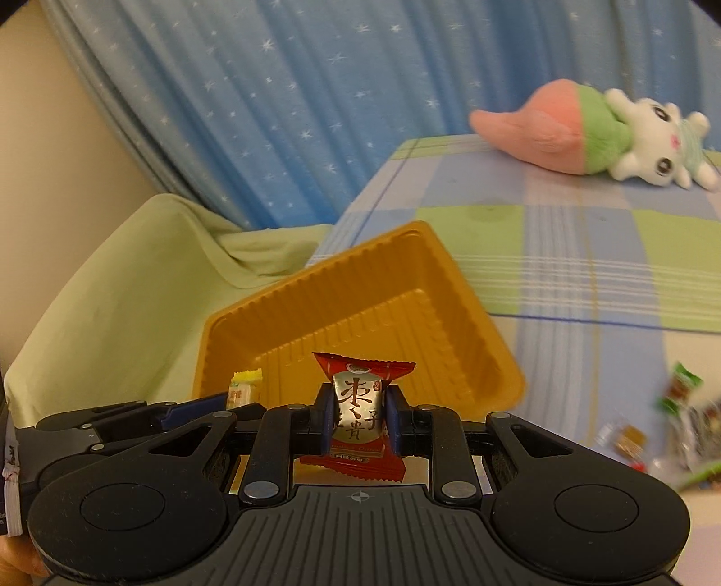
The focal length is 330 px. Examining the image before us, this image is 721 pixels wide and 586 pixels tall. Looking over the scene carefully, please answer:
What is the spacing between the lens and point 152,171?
1078mm

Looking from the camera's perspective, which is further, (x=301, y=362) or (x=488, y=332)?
(x=301, y=362)

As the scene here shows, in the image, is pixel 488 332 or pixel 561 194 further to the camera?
pixel 561 194

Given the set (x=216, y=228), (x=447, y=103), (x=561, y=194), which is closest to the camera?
(x=561, y=194)

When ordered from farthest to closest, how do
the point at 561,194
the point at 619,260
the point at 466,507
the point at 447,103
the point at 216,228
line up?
the point at 216,228 > the point at 447,103 > the point at 561,194 > the point at 619,260 > the point at 466,507

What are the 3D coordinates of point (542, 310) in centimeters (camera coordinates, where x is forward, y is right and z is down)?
(28.1, 17.0, -0.2)

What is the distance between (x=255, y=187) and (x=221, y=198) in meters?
0.173

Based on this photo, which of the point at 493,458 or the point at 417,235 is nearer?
the point at 493,458

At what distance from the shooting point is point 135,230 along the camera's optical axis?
0.943 meters

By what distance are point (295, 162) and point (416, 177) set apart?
574 millimetres

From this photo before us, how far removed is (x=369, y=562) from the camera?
4.0 cm

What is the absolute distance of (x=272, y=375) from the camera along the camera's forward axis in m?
0.362

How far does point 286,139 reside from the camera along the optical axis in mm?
886

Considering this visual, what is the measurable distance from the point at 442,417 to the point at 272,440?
0.150 feet

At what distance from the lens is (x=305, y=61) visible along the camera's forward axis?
0.610m

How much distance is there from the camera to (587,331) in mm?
248

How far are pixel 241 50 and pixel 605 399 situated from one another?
3.063 feet

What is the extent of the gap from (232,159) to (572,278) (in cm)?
100.4

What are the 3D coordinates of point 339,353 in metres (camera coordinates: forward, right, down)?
(0.347, -0.019, 0.042)

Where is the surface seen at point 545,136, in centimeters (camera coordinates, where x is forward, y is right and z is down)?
(32.9, 22.9, -21.6)

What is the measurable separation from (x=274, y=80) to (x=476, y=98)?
46.8 cm

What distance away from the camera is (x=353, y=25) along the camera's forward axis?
0.498 metres

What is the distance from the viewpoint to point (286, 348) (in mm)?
380
